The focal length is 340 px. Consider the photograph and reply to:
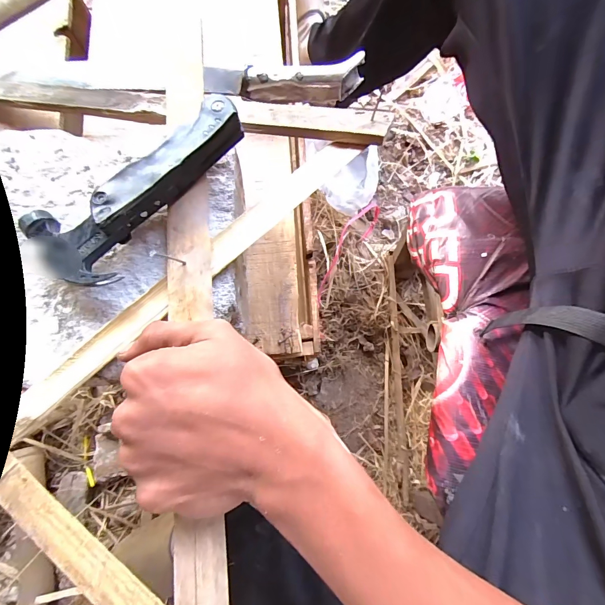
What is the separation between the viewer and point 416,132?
737 millimetres

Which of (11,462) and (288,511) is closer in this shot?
(288,511)

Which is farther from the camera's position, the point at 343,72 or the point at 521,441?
the point at 343,72

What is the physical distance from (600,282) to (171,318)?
343 mm

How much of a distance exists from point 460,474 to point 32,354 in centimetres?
40.2

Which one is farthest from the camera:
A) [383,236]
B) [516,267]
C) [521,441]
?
[383,236]

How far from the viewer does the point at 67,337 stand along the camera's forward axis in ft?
0.731

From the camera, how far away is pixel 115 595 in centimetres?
17.2

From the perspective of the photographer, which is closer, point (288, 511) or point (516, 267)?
point (288, 511)

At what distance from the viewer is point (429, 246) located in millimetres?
461

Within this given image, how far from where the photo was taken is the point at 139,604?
17.0 centimetres

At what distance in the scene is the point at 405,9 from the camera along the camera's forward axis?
18.05 inches

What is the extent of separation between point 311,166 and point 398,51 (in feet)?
1.390

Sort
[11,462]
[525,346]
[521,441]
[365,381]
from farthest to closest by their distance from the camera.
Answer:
[365,381]
[525,346]
[521,441]
[11,462]

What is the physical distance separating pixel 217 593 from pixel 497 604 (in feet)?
0.459

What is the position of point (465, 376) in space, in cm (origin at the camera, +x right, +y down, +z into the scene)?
(18.7, 8.5, 38.7)

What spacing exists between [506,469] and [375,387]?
403 millimetres

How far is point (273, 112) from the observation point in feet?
0.879

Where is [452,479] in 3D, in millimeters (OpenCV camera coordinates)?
(162, 191, 363)

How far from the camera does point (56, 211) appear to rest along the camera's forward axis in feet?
0.783

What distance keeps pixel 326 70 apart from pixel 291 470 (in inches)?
14.22

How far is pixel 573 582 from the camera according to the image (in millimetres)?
213

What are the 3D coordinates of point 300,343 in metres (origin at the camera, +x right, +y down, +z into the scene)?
(-0.002, 0.039, 0.316)
